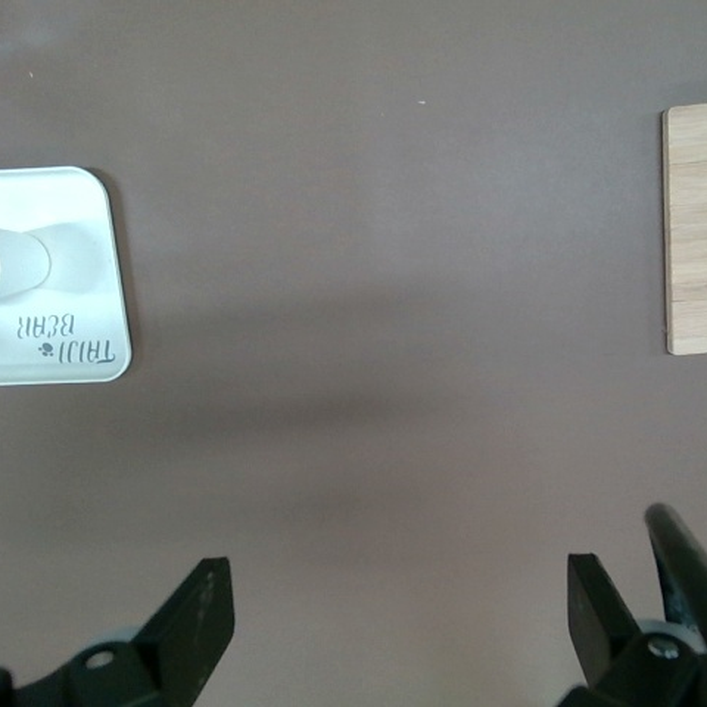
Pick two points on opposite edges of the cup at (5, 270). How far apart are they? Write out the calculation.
Physical size ≈ 6.4 cm
Opposite edges: (5, 230), (5, 296)
Size in pixels = 296 − 230 = 66 px
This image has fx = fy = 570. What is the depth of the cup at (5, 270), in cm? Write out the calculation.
Depth = focal length × physical size ÷ size in pixels = 570 × 6.4 ÷ 66 = 55.3 cm
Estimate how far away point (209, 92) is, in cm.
55.1
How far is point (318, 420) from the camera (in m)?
0.617
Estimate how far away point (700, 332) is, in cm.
57.1
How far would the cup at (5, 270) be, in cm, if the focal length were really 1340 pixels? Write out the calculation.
Depth = focal length × physical size ÷ size in pixels = 1340 × 6.4 ÷ 66 = 129.9 cm
